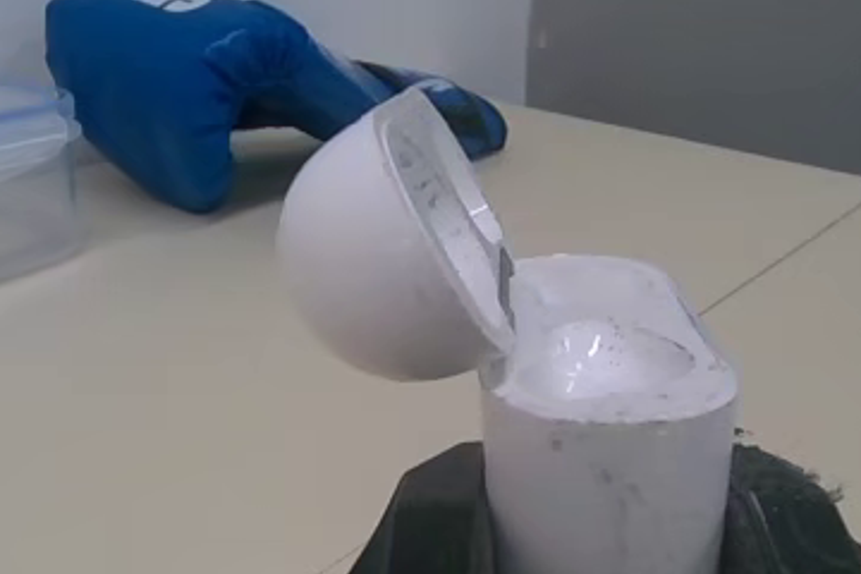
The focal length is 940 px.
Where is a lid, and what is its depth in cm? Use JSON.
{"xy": [395, 261], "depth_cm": 6.9}
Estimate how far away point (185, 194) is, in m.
0.527
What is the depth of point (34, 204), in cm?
44.3
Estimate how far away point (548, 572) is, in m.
0.075
